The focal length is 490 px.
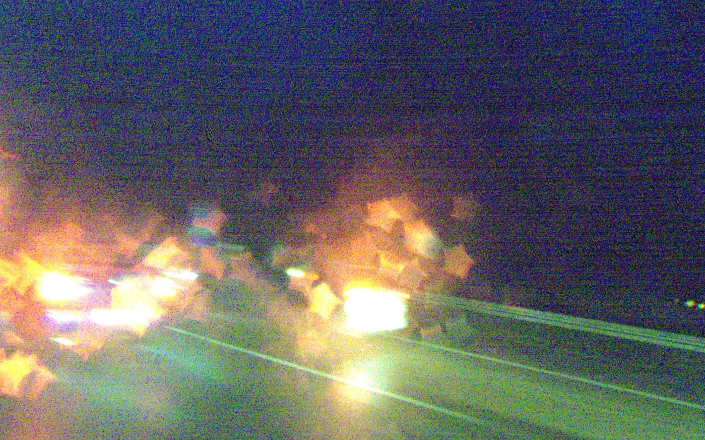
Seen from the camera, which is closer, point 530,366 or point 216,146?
point 530,366

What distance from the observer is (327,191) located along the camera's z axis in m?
33.3

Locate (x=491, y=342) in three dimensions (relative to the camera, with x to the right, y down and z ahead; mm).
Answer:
(3596, 3029, 12278)

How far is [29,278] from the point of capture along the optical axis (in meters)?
4.89

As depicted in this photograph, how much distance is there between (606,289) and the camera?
16.1m

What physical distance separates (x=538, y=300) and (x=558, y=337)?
3.69 m

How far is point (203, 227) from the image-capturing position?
2073 cm

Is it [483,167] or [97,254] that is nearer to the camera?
[97,254]

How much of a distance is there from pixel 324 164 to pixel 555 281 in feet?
60.6

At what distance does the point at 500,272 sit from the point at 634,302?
18.9ft

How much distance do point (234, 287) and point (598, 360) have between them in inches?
326

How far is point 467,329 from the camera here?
501 inches

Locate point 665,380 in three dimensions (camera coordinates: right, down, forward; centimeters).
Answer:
(659, 324, 974)

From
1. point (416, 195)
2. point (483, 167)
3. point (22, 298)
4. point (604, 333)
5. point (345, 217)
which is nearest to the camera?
point (22, 298)

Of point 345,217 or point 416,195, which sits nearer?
point 345,217

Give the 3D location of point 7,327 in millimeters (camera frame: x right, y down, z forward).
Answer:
(-3422, 1038, 5006)

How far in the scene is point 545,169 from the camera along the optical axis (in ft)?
4.50

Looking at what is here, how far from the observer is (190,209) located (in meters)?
20.6

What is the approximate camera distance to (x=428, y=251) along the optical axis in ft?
67.3

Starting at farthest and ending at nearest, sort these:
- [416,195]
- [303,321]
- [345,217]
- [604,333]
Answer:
[416,195] > [345,217] > [604,333] > [303,321]

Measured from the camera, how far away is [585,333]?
45.4ft

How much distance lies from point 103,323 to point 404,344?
4.39m

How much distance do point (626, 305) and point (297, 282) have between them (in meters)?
12.5
